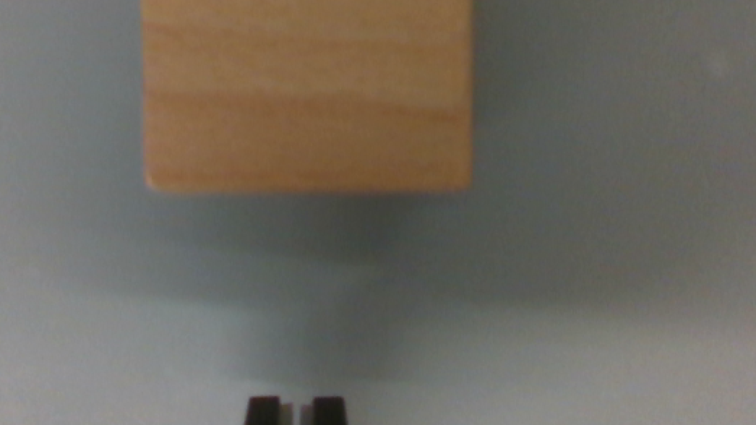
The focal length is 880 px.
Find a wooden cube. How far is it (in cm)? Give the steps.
Pixel: (307, 20)
Opposite edges: (142, 23), (471, 23)
Span in pixels = 471 - 142 = 329 px
True span ≈ 4.4 cm
Depth = focal length · true span / span in pixels = 880 · 4.4 / 329 = 11.8 cm
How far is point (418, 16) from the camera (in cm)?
11.7
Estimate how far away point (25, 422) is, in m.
0.164
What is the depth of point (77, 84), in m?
0.160
